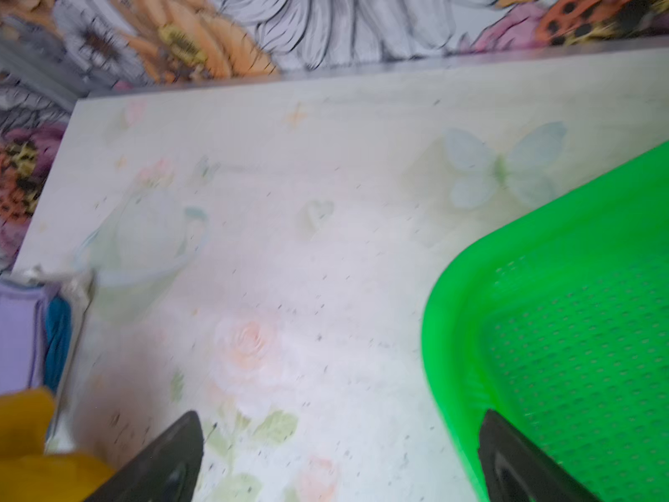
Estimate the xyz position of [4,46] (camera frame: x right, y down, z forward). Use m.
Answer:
(-0.570, -0.332, 0.520)

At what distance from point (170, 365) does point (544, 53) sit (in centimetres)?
52.6

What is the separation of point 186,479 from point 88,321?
463 millimetres

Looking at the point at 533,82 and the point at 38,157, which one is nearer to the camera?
the point at 533,82

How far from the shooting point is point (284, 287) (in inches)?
12.48

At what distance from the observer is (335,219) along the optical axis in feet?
1.041

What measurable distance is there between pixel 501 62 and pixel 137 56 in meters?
0.542

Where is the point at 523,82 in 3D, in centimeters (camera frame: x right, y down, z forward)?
(18.7, -15.6, 28.3)

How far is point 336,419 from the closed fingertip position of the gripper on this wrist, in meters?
0.195

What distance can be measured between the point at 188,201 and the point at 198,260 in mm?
89

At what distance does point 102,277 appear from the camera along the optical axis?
43.0 centimetres

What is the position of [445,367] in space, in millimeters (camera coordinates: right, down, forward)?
(65, 65, 160)

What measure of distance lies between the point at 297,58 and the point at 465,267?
0.372 m

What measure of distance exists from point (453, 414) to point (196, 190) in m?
0.402

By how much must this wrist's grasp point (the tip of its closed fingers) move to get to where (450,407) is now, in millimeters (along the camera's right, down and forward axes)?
(64, 27, 61)

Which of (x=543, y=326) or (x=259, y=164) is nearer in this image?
(x=543, y=326)

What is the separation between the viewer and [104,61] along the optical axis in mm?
521

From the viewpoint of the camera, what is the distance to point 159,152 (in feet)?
1.500

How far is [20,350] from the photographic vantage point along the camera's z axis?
381 mm

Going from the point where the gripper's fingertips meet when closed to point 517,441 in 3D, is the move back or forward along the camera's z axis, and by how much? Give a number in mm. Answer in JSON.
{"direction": "back", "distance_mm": 21}

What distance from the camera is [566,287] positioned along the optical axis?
0.731 feet

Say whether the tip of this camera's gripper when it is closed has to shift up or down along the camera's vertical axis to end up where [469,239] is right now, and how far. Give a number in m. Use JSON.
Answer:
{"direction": "up", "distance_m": 0.064}

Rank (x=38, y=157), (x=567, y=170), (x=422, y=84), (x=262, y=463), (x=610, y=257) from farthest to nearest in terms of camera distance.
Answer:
(x=38, y=157), (x=422, y=84), (x=262, y=463), (x=567, y=170), (x=610, y=257)

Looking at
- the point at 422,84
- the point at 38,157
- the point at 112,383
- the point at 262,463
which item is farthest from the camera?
the point at 38,157

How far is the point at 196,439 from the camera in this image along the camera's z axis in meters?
0.087

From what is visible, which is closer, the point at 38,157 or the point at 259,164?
the point at 259,164

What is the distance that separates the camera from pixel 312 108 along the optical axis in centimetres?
37.0
